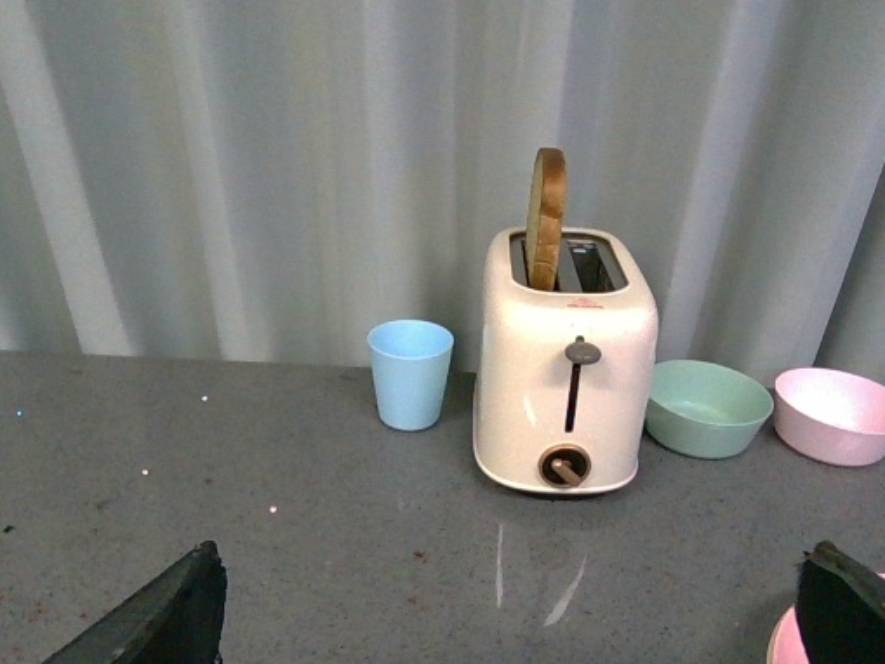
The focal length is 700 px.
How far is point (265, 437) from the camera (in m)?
0.645
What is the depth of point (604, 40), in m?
0.614
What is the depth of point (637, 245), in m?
0.706
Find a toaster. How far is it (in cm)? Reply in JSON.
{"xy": [569, 351], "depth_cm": 47.4}
